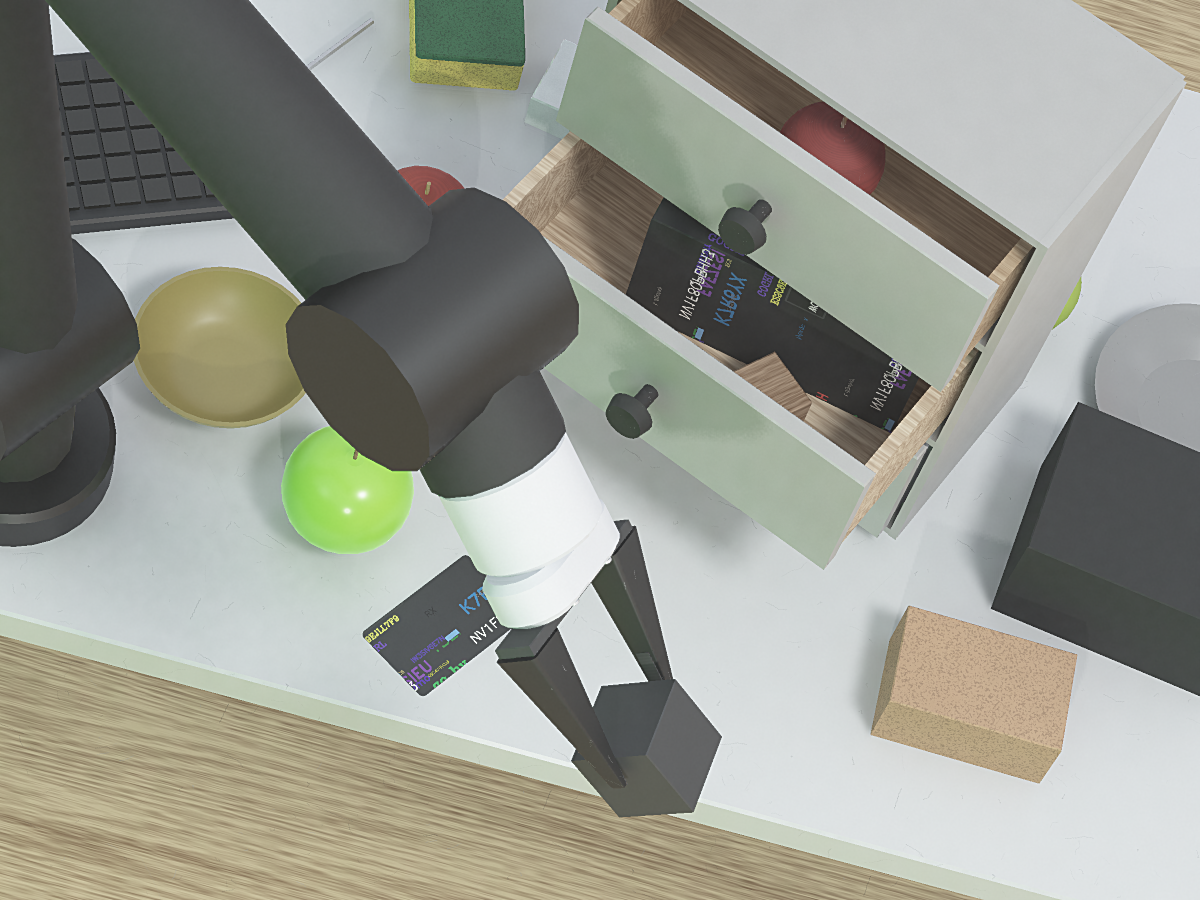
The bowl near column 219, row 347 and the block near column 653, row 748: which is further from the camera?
the bowl

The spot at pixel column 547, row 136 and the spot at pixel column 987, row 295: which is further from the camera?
the spot at pixel column 547, row 136

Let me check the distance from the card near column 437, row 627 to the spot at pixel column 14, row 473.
0.9 ft

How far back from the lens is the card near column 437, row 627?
6.5 ft

